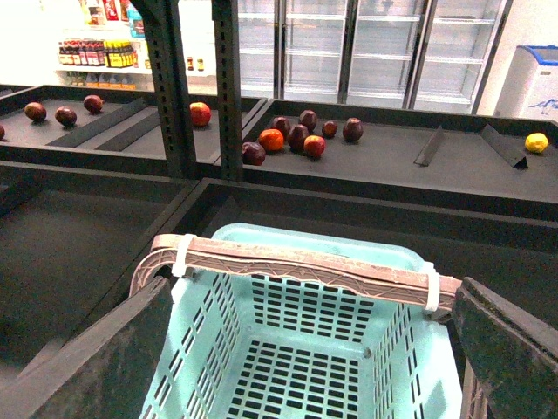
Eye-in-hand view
point 112,127 or the handle seen at 305,266 nearer to camera
Reply in plain English.
Answer: Should be the handle seen at 305,266.
Point 314,133 closer than 400 cm to the lens? Reply YES or NO.
Answer: YES
What distance separates the basket seen at 305,240 from the camera, in cm? Reply in plain English.
Answer: That's 48.7 cm.
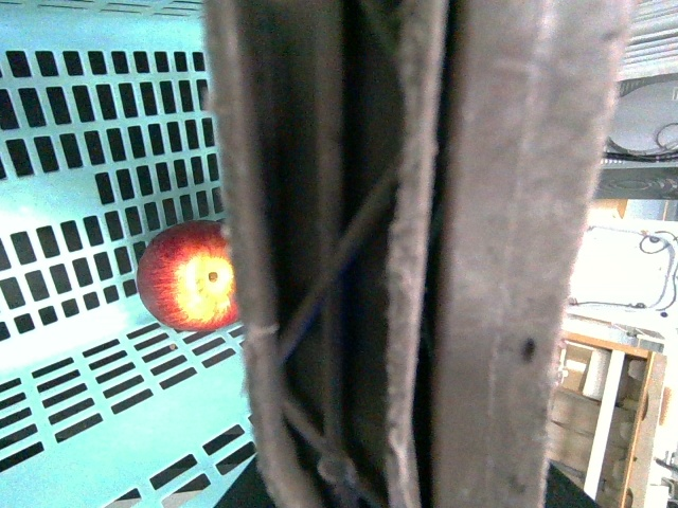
point 168,460 or the apple seen at 190,277 nearer to camera
Reply in plain English.
Answer: Should be point 168,460.
Point 55,324 closer than 50 cm to the lens? Reply YES or NO.
Answer: YES
What distance separates point 177,133 from the camera, in cm? Reply in plain English.
Answer: That's 28.7 cm.
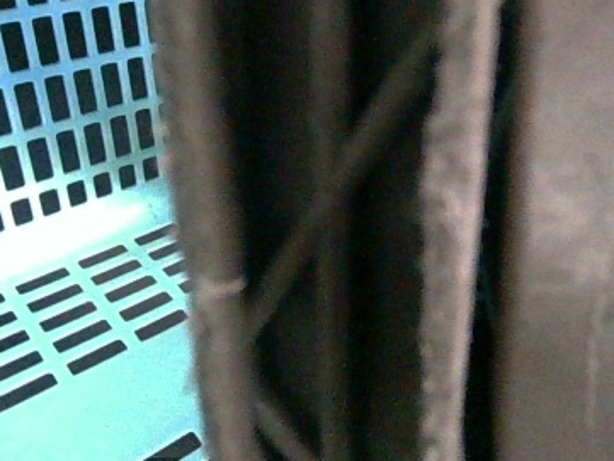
point 126,448 or point 272,451 nearer to camera
Reply in plain English.
Answer: Should be point 272,451.
Point 50,398 closer than 10 cm to the lens? Reply YES or NO.
Answer: NO
What distance separates point 560,441 from the camera, in cm? Reply in plain English.
Answer: That's 5.2 cm.
